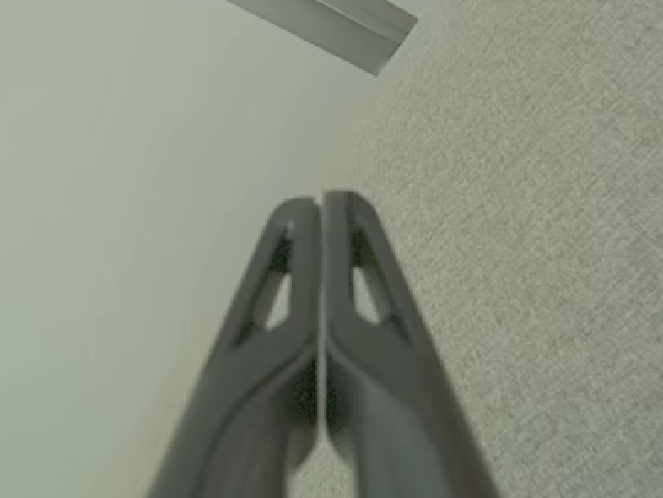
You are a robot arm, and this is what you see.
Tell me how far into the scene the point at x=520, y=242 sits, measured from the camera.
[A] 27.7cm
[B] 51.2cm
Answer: [A] 27.7cm
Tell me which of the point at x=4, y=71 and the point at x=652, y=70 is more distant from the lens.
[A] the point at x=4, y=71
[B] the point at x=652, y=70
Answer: [A] the point at x=4, y=71
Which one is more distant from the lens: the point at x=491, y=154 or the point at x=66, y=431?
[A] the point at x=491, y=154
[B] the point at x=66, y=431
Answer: [B] the point at x=66, y=431
